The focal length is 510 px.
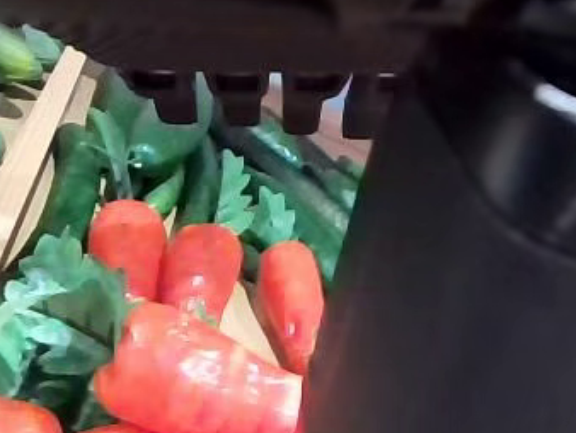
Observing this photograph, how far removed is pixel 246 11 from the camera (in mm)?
55

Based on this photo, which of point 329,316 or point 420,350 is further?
point 329,316

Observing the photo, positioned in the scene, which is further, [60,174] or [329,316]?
[60,174]

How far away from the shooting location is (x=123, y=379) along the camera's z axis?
0.621 feet

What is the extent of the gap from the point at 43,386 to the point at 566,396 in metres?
0.187

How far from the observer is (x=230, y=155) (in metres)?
0.392

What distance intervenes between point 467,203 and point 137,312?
16.7 cm

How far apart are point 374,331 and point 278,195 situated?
32.6cm

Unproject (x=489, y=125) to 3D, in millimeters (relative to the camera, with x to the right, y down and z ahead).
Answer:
(19, -9, 48)

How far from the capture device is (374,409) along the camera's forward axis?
65 millimetres

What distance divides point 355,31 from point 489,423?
45 mm

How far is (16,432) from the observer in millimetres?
173

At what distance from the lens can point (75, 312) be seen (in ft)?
0.621

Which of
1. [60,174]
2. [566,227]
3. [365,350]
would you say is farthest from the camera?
[60,174]

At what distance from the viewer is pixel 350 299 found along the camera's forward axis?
70 millimetres

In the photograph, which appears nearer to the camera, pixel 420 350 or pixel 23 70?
pixel 420 350

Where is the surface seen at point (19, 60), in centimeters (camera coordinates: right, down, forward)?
(-19.4, -11.2, 35.5)

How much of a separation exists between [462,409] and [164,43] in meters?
0.057

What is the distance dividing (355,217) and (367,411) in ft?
0.081

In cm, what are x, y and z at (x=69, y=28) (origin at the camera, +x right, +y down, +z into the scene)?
(-2.8, -2.4, 6.2)

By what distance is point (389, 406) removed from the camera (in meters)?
0.063

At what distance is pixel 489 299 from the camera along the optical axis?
51 mm

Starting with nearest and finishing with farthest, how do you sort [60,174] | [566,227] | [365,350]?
[566,227]
[365,350]
[60,174]
